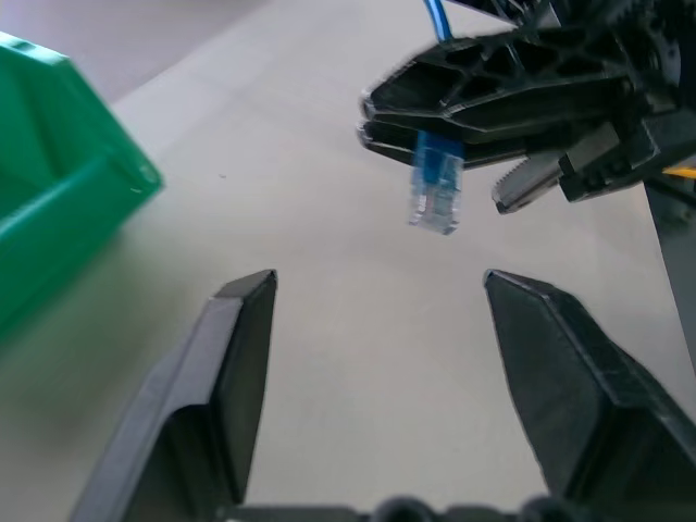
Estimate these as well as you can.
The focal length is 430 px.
The z-distance from the camera to the spot at 187,126 is 28.0 cm.
The real-world distance between the spot at 592,422 and the spot at 187,126 is approximately 28.2 cm.
Of the spot at 625,165 and the spot at 572,401, the more remote from the camera is the spot at 625,165.
The distance between the lens and the spot at 569,445 is 6.8 cm.
Relative to the spot at 583,392, the spot at 46,214 is further back by 9.7 cm.
In this image, the depth of the spot at 592,422 is roughly 6.3 cm.
Straight-line distance, the spot at 46,214 to the spot at 572,401: 18.3 cm.
